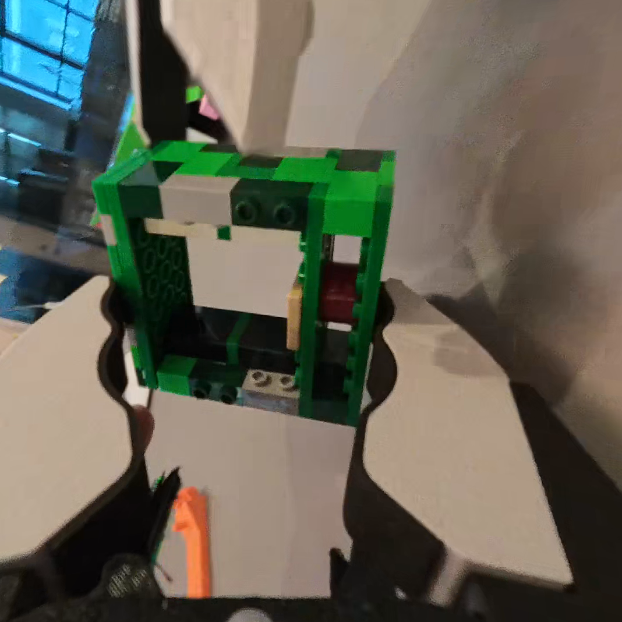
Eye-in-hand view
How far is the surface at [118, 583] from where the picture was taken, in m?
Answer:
0.054 m
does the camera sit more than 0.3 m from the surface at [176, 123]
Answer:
no
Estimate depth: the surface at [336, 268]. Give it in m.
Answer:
0.114 m
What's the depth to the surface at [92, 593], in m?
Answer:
0.066 m
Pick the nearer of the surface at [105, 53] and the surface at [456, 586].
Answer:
the surface at [456, 586]
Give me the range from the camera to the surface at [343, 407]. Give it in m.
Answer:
0.123 m
